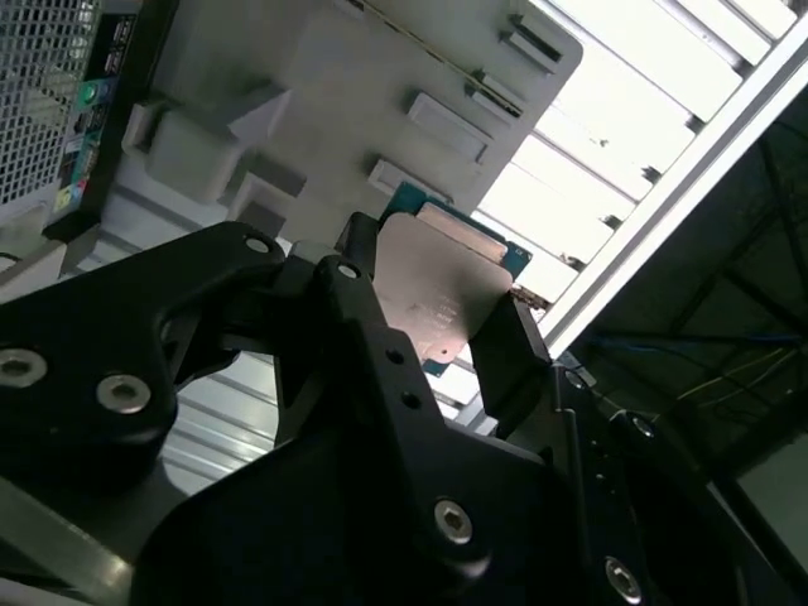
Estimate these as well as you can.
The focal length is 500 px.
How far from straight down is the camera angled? 31°
